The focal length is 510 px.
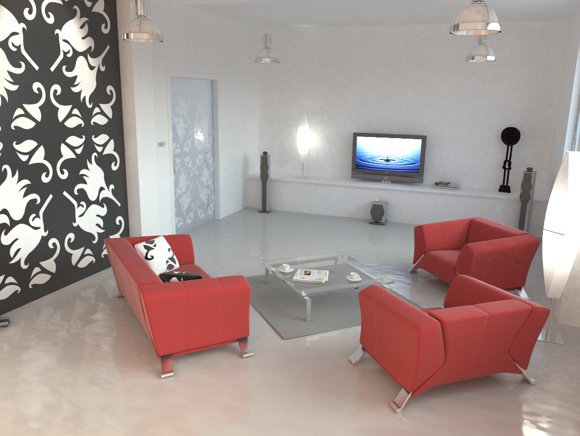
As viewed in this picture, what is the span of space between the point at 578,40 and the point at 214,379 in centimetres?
673

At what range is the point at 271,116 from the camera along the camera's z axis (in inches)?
409

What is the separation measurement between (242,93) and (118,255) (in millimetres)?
5700

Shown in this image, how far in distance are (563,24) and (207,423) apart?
8.30m

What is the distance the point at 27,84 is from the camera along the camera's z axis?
5145 mm

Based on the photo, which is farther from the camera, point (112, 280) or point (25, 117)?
point (112, 280)

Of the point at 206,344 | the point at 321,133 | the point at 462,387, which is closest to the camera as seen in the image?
the point at 462,387

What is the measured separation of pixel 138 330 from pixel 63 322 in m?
0.80

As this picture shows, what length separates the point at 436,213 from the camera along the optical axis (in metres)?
9.02

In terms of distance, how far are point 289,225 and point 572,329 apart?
4.89 m

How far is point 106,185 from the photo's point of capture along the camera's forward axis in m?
6.40

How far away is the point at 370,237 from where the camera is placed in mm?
8282

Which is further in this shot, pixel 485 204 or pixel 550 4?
pixel 485 204

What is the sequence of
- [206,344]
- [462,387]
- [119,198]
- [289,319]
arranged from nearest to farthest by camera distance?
[462,387]
[206,344]
[289,319]
[119,198]

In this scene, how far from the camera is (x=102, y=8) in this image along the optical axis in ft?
19.7

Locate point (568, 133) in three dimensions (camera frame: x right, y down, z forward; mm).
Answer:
(3993, -1212, 7235)

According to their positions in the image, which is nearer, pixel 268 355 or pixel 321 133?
pixel 268 355

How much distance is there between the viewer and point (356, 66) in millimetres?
9570

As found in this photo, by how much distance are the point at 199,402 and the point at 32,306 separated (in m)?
2.66

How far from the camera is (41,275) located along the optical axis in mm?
5564

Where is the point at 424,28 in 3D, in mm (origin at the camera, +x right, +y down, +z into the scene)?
(2393, -3369, 9012)

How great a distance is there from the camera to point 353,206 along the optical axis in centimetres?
955

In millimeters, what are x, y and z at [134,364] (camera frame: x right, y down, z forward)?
(-1307, 1230, 4238)
